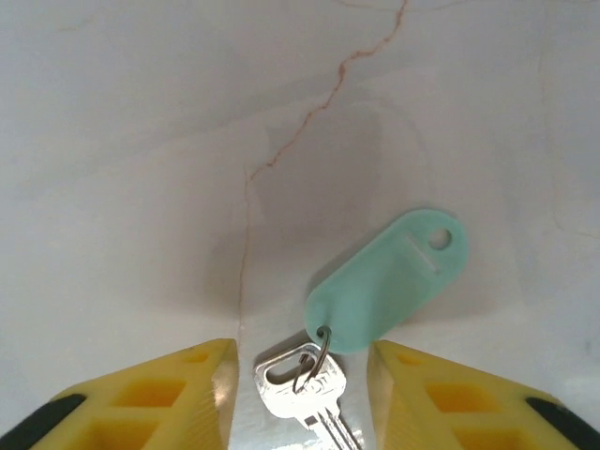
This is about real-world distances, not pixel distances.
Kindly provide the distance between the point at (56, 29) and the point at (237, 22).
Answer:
roughly 4.6 centimeters
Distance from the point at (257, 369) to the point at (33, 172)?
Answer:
roughly 8.3 centimeters
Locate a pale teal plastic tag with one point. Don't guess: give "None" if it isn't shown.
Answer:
(389, 281)
